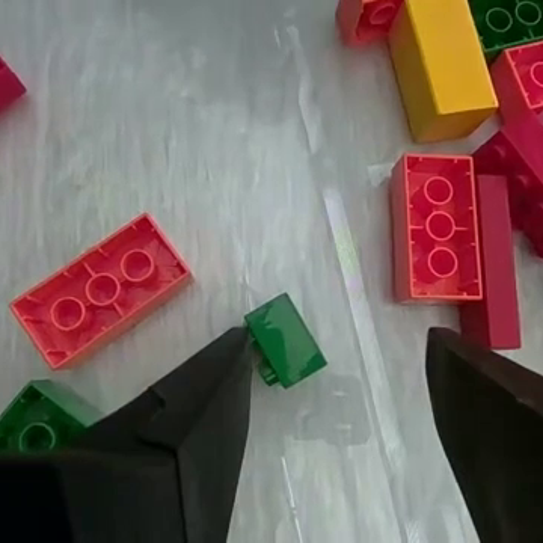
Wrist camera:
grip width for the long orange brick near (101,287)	34 millimeters
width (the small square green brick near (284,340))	20 millimeters
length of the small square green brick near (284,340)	32 millimeters
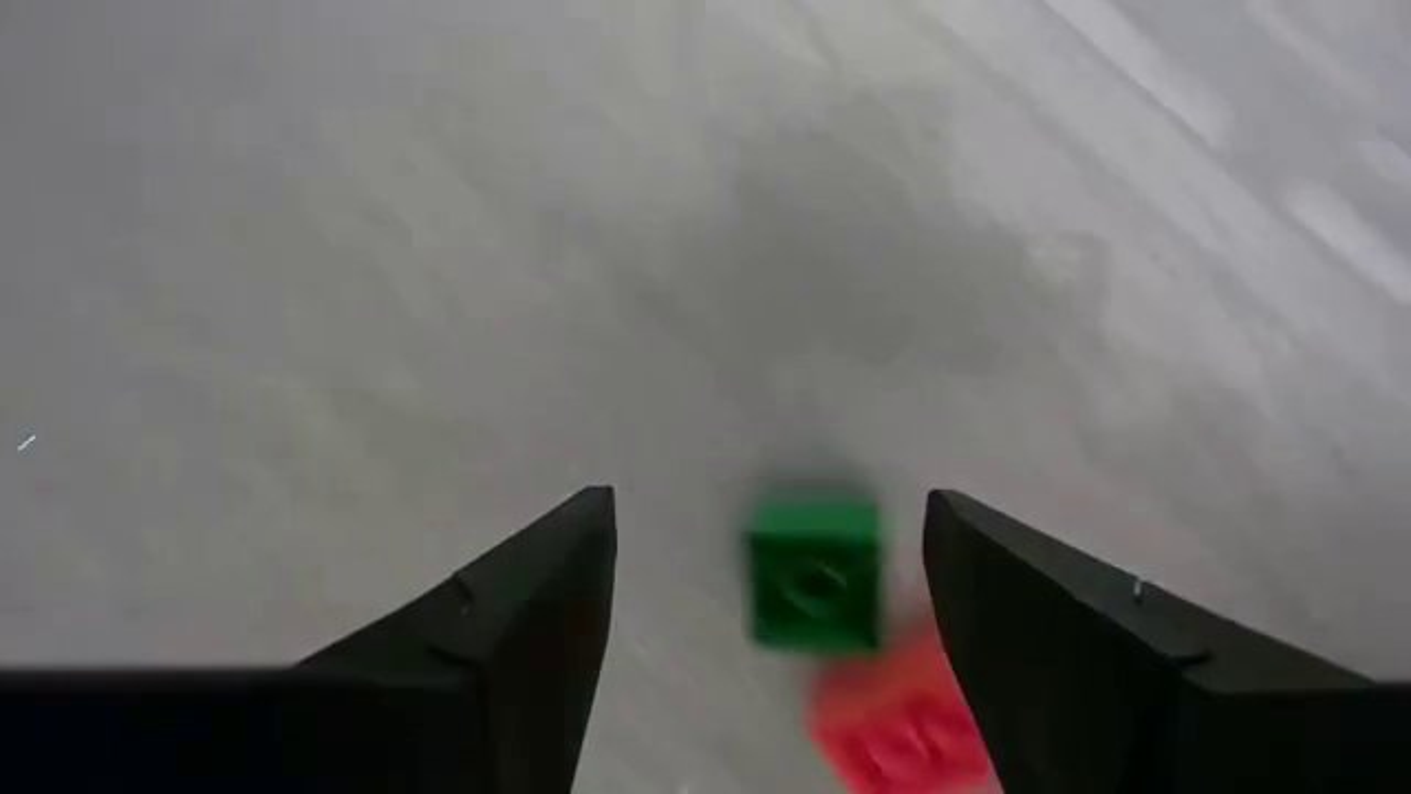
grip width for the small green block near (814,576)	31 millimeters
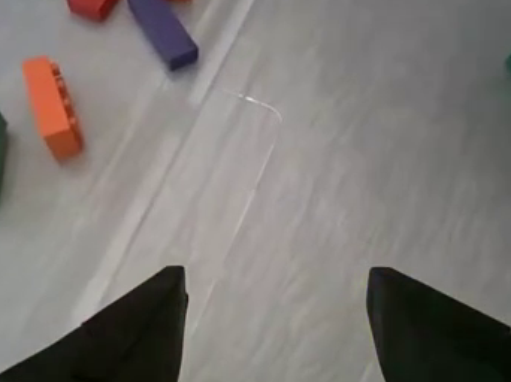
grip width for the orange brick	26 millimeters
